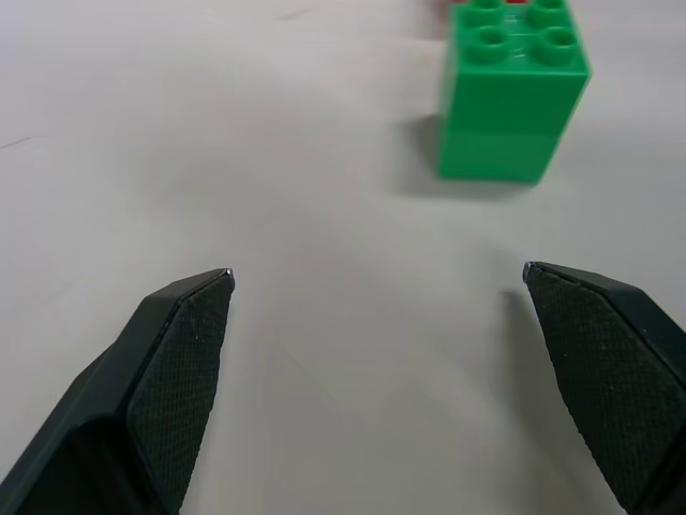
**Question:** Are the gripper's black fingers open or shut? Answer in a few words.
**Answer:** They are open

**Question:** Quick check: how far is the point at (228, 281) from the green cube seen at (512, 90)? Roughly is fine.
**Answer:** approx. 83 mm

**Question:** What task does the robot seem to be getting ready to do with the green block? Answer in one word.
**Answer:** Grasping

**Question:** The point at (512, 456) or the point at (374, 158): which one is farther away from the camera?
**Answer:** the point at (374, 158)

**Question:** Say whether the green cube seen at (512, 90) is located less than 150 mm from the camera that shot this. (yes/no)
**Answer:** yes

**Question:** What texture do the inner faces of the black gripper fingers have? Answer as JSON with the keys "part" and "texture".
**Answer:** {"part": "inner faces of gripper fingers", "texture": "fine grid of small bumps"}

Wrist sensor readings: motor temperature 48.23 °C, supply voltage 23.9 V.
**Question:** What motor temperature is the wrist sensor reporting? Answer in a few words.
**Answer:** 48.23 °C

